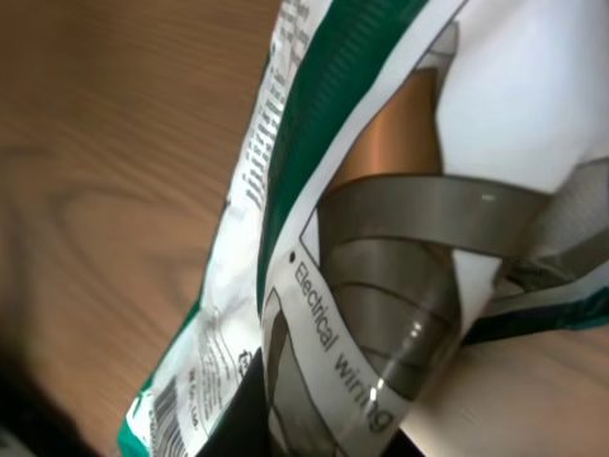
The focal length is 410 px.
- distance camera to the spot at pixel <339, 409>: 6 centimetres
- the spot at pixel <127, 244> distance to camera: 26 centimetres
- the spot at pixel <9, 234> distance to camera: 32 centimetres
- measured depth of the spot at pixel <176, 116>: 23 centimetres
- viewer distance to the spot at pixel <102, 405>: 29 centimetres
